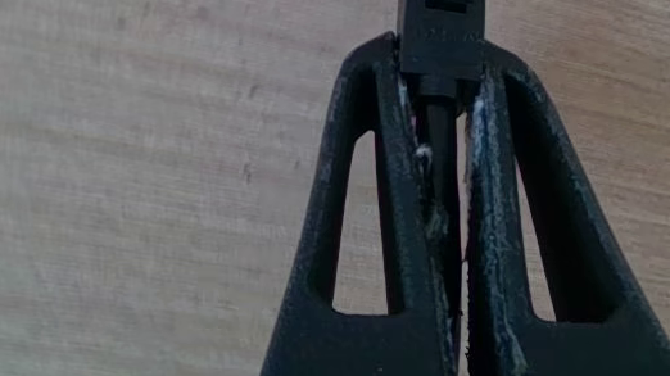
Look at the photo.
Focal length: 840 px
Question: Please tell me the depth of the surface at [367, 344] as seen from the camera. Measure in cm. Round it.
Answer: 8 centimetres

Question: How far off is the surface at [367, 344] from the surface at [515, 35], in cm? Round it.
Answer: 9 centimetres

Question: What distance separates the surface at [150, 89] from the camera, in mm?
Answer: 134 millimetres

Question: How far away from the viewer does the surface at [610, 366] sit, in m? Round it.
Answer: 0.08 metres

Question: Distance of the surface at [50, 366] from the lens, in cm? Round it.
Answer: 13 centimetres

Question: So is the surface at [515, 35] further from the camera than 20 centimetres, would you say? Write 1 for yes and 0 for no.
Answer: 0

